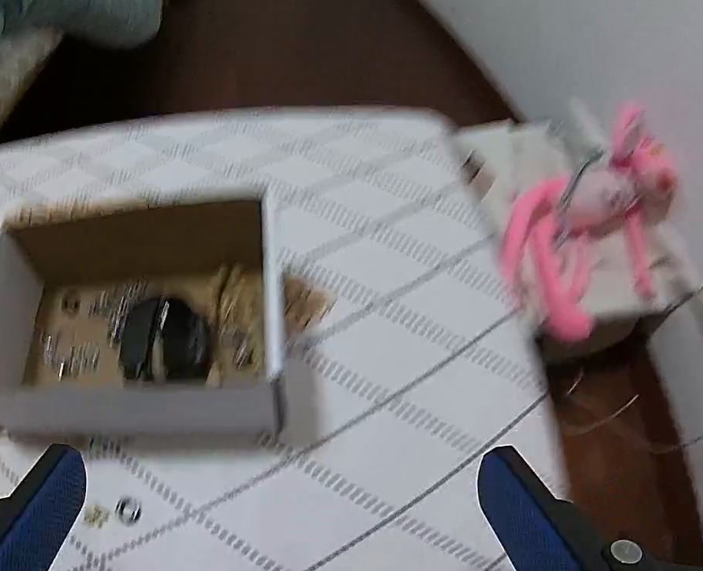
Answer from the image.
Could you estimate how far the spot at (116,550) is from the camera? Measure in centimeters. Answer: 20.3 centimeters or so.
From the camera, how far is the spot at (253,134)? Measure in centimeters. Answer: Somewhere near 42.1 centimeters.
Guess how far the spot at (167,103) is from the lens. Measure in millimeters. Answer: Approximately 1242 millimeters.
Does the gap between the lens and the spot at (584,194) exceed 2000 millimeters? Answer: No
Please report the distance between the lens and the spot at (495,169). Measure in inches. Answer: It's 31.8 inches away.
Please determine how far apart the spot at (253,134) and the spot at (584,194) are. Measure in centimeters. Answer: roughly 55.5 centimeters
